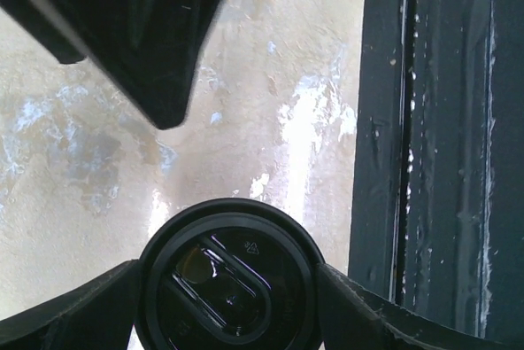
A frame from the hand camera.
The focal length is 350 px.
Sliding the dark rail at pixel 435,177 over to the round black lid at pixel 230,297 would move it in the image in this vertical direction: down.
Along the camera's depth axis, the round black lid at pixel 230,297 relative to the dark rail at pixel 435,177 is closer.
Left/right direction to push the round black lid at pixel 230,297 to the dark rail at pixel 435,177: right.
